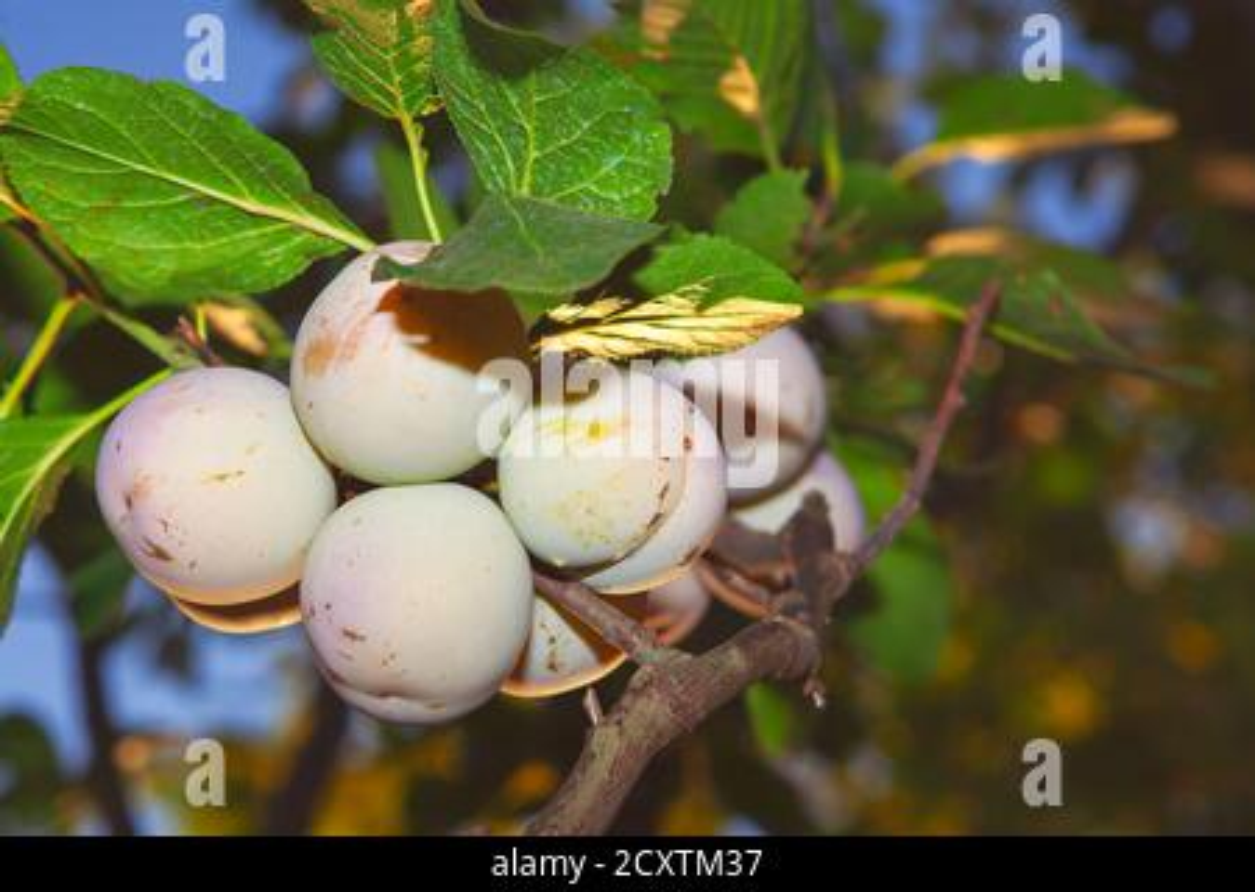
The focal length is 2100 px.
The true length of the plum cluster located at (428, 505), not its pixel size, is 127 mm.
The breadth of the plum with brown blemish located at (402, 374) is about 40 mm.
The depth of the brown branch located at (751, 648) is 356 mm.
